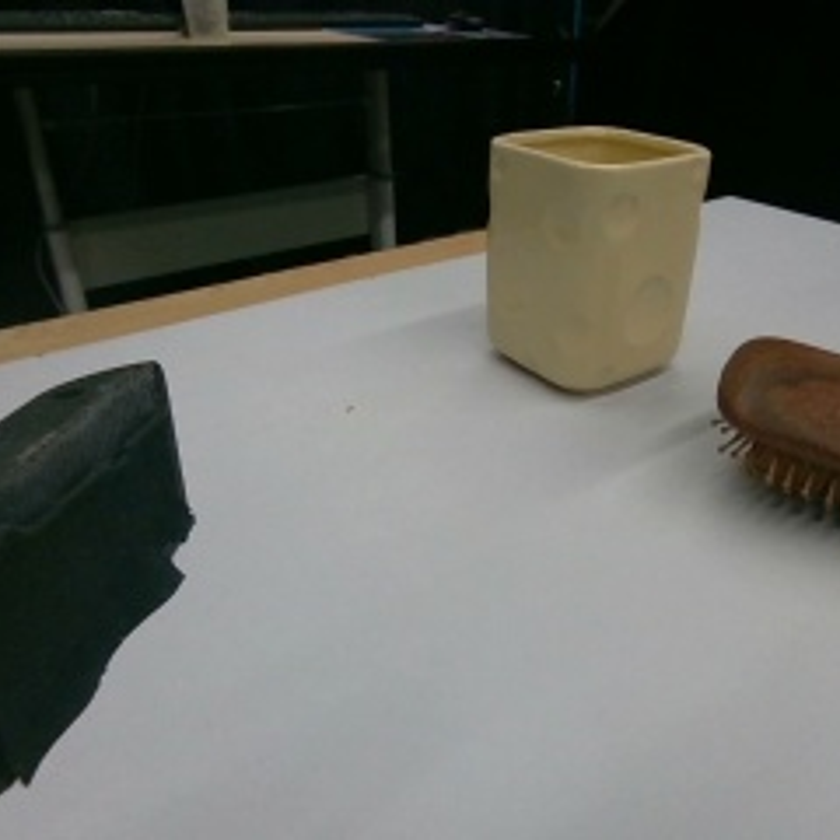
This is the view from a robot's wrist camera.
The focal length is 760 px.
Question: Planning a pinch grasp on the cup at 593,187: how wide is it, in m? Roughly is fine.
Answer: 0.10 m

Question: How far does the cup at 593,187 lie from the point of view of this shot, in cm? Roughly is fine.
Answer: 31 cm

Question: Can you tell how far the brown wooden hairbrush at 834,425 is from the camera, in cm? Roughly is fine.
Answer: 26 cm

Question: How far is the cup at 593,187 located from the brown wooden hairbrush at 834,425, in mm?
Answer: 135 mm

